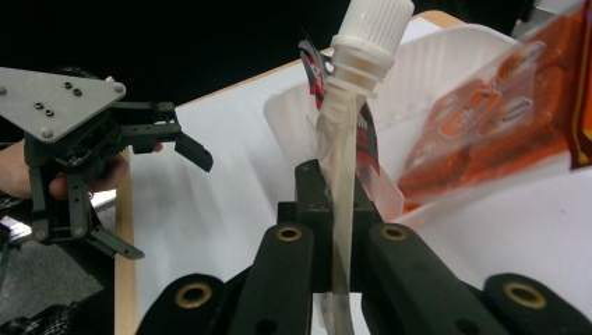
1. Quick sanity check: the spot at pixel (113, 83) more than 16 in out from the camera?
no
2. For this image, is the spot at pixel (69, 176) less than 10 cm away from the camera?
no
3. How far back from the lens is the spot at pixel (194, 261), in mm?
288 mm
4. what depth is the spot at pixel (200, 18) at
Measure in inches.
35.7 in
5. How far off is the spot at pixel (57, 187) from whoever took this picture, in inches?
8.7 in
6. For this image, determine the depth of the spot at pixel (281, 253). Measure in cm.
6.4 cm
